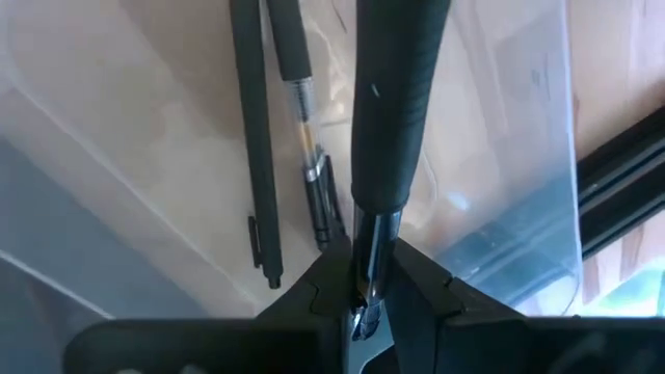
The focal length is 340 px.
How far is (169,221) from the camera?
0.488 ft

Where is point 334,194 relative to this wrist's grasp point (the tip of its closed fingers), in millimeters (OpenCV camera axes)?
(-10, -15, 53)

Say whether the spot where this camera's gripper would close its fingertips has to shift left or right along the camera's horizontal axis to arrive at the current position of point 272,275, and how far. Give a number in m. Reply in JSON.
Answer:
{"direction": "left", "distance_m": 0.040}

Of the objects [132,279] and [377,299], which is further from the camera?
[132,279]

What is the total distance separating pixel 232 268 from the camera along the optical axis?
16.9 cm

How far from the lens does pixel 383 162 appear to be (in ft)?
0.225

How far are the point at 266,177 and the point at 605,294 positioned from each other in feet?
1.064

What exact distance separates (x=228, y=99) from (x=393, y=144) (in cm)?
9.0

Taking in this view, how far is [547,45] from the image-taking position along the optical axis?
16.7 cm

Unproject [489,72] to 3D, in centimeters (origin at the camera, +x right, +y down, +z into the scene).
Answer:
(7.6, -5.7, 16.4)

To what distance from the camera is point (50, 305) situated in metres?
0.149

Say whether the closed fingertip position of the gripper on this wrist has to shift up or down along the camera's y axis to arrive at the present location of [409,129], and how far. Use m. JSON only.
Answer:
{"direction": "up", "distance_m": 0.030}

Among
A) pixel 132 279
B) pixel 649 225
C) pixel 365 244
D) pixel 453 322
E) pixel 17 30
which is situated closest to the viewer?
pixel 453 322

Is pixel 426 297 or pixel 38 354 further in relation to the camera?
pixel 38 354

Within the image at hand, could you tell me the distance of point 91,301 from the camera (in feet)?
0.507

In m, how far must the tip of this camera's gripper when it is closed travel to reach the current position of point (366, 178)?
0.042

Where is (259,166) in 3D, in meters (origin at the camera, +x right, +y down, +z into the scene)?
(-0.031, -0.009, 0.144)

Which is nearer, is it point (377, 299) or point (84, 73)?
point (377, 299)

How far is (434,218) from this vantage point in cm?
19.6

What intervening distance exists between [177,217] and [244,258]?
1.52 inches

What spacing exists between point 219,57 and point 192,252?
0.293 ft

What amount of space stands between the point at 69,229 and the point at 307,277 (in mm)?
120

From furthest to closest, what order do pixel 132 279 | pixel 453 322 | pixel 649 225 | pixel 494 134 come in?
pixel 649 225
pixel 494 134
pixel 132 279
pixel 453 322

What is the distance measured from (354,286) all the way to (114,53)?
11.2cm

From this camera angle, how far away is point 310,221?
0.558ft

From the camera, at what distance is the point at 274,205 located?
0.507 feet

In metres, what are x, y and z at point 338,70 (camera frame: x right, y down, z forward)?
(0.002, -0.049, 0.141)
